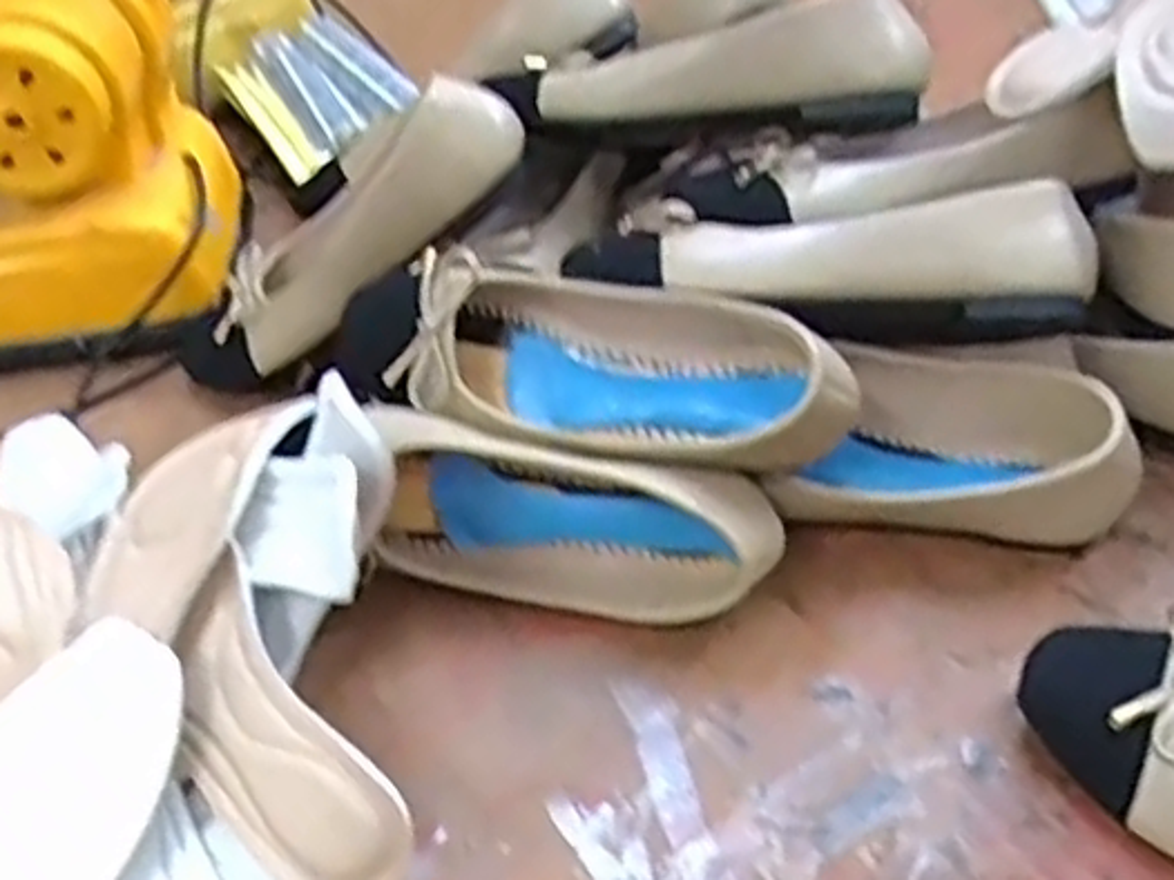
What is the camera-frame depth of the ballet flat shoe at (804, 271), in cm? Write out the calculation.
Edge pixels: (563, 274), (1080, 211)
Actual size across the line of sight ≈ 24.3 cm
Apparent size = √((1080 − 563)² + (274 − 211)²) = 521 px
Focal length ≈ 1250 px
Distance from the camera = focal length × actual size ÷ apparent size = 1250 × 24.3 ÷ 521 = 58.3 cm
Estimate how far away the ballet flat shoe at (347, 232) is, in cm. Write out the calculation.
Edge pixels: (193, 379), (501, 98)
Actual size across the line of sight ≈ 23.0 cm
Apparent size = √((501 − 193)² + (379 − 98)²) = 417 px
Distance from the camera = focal length × actual size ÷ apparent size = 1250 × 23.0 ÷ 417 = 68.9 cm
